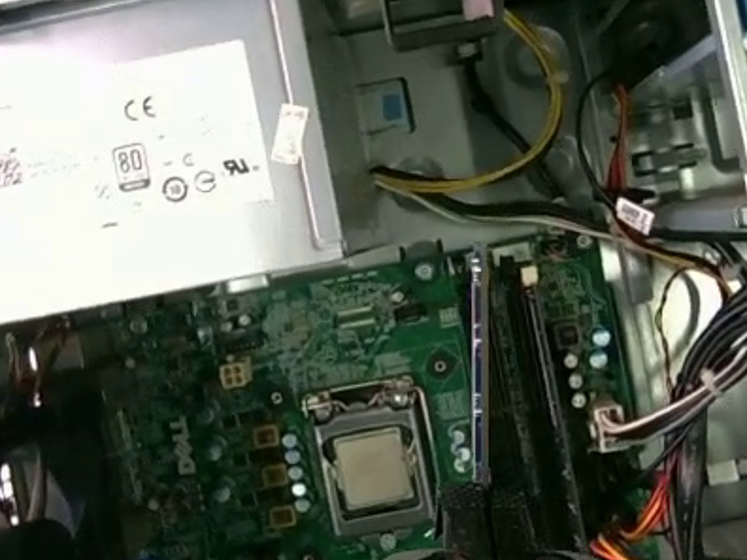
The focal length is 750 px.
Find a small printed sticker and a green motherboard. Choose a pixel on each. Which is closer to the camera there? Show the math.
Small printed sticker: at (289, 127), depth ≈ 19.6 cm
Green motherboard: at (289, 417), depth ≈ 33.6 cm
Comparison: 19.6 < 33.6
Closer: small printed sticker
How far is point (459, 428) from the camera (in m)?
0.34
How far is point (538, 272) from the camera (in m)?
0.34
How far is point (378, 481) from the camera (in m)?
0.33
